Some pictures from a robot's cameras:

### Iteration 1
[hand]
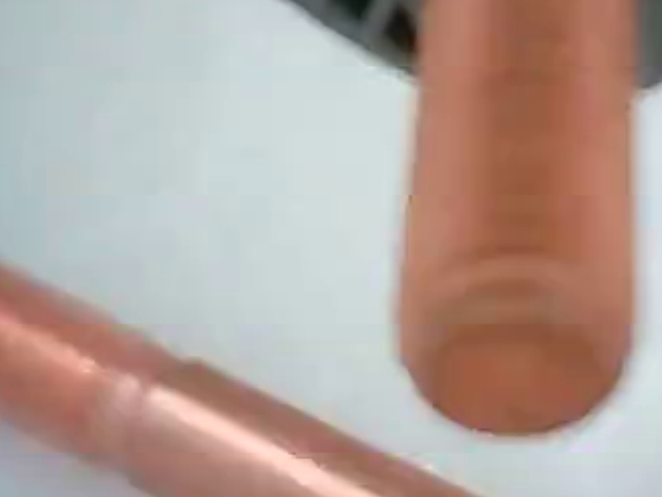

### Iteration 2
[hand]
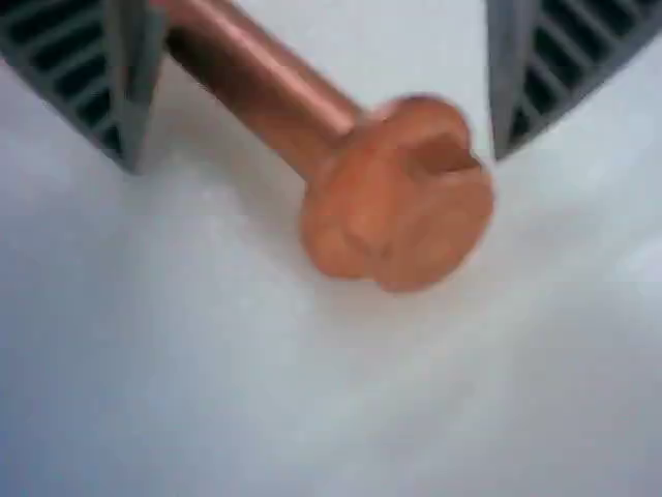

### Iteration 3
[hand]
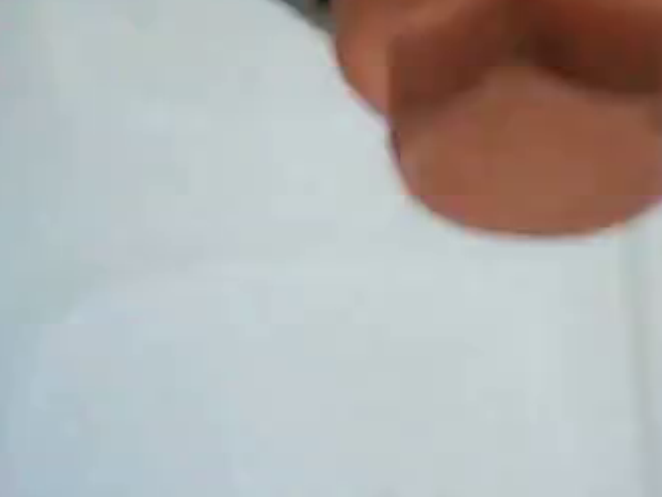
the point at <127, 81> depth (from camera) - 18 centimeters.
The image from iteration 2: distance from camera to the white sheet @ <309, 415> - 17 centimeters.
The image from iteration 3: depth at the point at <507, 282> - 20 centimeters.
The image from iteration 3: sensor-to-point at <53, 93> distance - 18 centimeters.
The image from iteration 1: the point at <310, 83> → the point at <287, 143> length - 1 centimeter.
